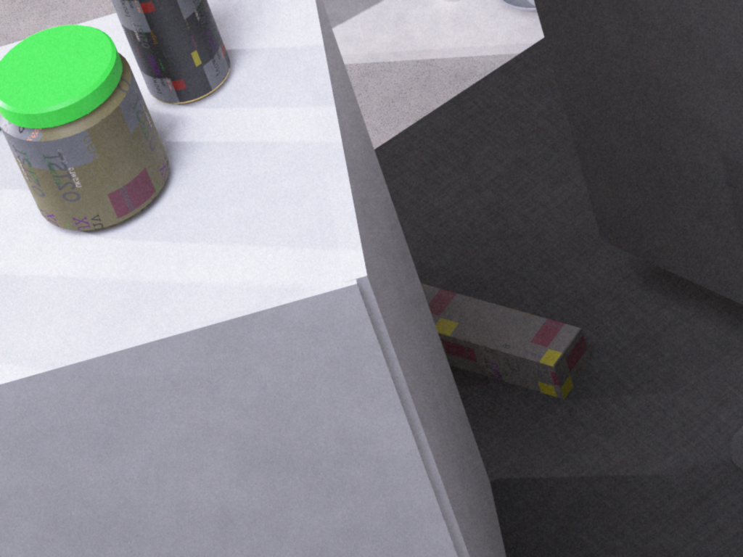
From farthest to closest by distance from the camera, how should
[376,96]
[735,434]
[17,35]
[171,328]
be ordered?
[17,35] > [376,96] > [735,434] > [171,328]

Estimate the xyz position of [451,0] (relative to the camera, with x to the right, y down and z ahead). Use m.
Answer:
(0.100, -0.346, 3.515)

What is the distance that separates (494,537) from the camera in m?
2.01

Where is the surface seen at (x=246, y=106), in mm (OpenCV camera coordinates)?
(-75, -103, 1696)

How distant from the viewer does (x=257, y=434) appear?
1630 millimetres

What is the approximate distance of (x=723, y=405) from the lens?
6.977 feet

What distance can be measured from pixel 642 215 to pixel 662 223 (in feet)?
0.07

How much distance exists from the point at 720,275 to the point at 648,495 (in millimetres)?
171

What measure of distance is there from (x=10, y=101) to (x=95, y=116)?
0.05 metres

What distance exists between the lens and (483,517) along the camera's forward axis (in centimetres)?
195.2

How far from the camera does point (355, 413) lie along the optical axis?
5.342ft

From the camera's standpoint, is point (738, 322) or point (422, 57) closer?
point (738, 322)

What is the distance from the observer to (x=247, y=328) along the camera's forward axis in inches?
61.93

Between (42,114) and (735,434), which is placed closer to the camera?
(42,114)

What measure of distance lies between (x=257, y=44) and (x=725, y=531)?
1.810ft

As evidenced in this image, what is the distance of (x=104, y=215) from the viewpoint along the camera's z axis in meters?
1.64

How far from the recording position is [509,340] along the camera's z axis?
217.8 centimetres
